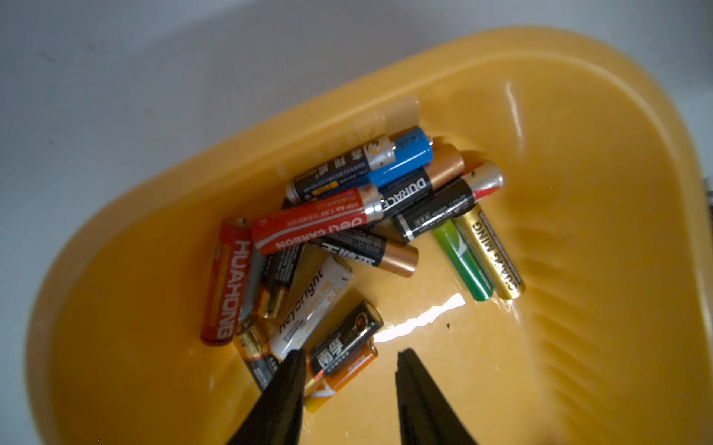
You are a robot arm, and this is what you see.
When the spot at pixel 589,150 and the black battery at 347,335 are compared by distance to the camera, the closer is the spot at pixel 589,150.
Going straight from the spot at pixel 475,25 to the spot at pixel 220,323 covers 15.6 cm.
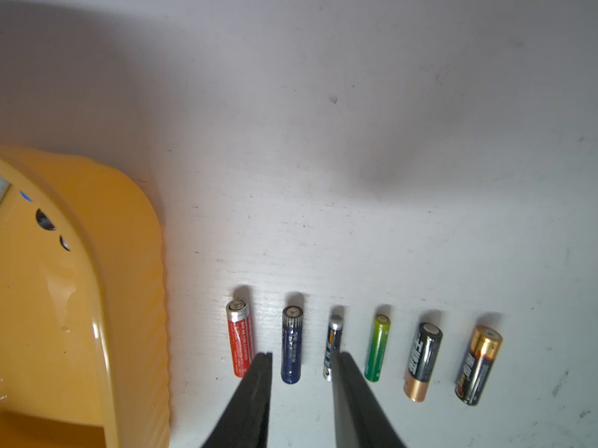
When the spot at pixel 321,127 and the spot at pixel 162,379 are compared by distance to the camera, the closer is the spot at pixel 321,127.
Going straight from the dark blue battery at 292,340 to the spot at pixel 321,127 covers 11.9 cm.
